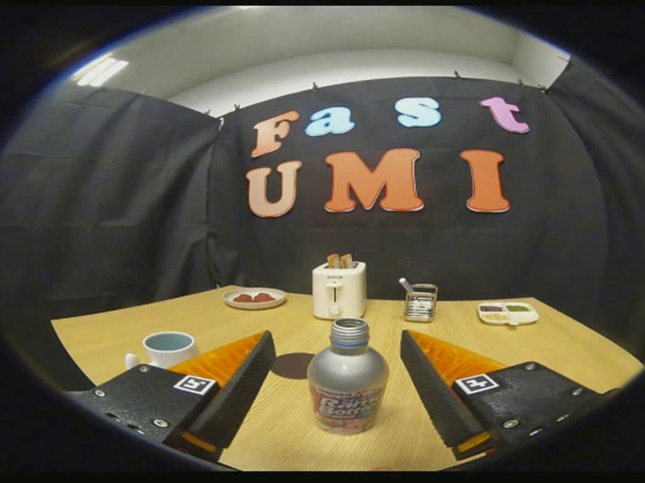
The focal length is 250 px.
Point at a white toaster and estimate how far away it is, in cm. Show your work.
Pixel: (339, 290)
Endpoints: (312, 290), (365, 290)
Span in pixels = 365 - 312 = 53 px
True span ~ 13.5 cm
Depth = focal length * true span / span in pixels = 250 * 13.5 / 53 = 63.7 cm
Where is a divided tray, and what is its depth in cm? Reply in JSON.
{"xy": [508, 312], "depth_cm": 51.7}
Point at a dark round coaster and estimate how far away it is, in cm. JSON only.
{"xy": [292, 365], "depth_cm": 37.4}
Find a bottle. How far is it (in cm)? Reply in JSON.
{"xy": [347, 379], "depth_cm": 17.8}
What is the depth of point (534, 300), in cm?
61.8
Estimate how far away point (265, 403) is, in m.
0.255
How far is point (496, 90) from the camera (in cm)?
69.4
